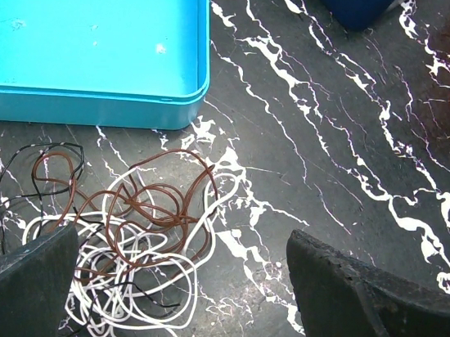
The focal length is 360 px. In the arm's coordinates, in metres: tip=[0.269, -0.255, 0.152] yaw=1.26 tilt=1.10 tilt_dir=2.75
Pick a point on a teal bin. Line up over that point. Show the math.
Teal bin: pixel (55, 56)
Going straight down, the gripper lands at: (156, 248)
Error right in the image ~ -0.088 m
Error up in the image ~ 0.160 m
Image right, in the arm's axes = (cos(yaw), sin(yaw)) = (cos(1.26), sin(1.26)) = (0.306, 0.952)
Image up, in the arm's axes = (-sin(yaw), cos(yaw)) = (-0.952, 0.306)
Move = error right * image right + error up * image up = -0.088 * (0.306, 0.952) + 0.160 * (-0.952, 0.306) = (-0.179, -0.035) m
Goal = tip + move = (0.269, -0.255) + (-0.179, -0.035) = (0.090, -0.290) m
Distance to move = sqrt((-0.179)**2 + (-0.035)**2) = 0.182 m
Lined up before the move (within 0.02 m)? 0.182 >= 0.02, so no
